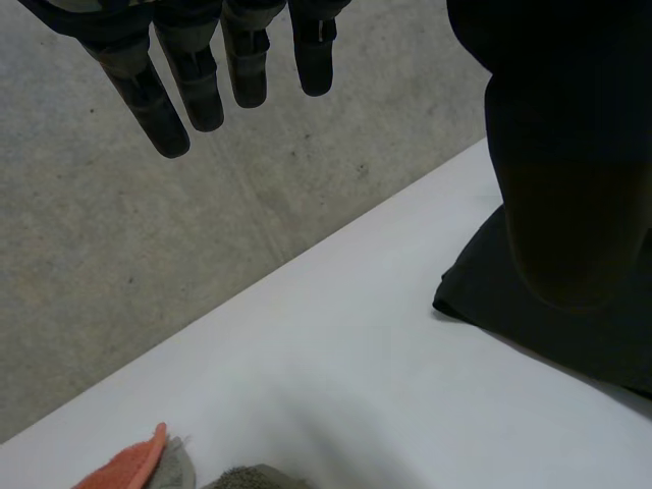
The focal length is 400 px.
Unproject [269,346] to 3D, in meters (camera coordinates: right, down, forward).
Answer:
(-0.059, 0.102, 0.412)

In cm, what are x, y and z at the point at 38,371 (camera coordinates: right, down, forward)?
(-36.2, 15.5, 49.6)

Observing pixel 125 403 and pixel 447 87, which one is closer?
pixel 125 403

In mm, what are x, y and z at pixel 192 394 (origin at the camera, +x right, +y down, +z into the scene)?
(-133, 145, 392)

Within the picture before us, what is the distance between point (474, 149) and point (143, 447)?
76.4 centimetres

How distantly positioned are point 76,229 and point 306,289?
0.300 metres

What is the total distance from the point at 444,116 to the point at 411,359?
635mm

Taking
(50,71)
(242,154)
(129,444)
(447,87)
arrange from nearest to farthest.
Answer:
1. (129,444)
2. (50,71)
3. (242,154)
4. (447,87)

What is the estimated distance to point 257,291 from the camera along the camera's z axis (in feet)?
1.921

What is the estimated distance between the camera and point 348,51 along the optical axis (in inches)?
26.54

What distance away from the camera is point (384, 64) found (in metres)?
0.716

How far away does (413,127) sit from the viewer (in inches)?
30.21

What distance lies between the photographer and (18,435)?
0.482 metres

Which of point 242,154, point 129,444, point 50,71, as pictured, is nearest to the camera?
point 129,444

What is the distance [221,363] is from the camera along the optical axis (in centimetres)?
42.6

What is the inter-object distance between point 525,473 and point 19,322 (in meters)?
0.550

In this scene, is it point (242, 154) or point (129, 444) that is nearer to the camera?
point (129, 444)

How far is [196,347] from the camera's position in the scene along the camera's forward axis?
1.626 feet

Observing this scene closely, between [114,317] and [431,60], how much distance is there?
0.709 m

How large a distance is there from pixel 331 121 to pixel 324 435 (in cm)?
53.0

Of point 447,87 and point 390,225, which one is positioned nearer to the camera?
point 390,225

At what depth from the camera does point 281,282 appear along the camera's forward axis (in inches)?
22.75

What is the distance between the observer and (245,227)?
623mm
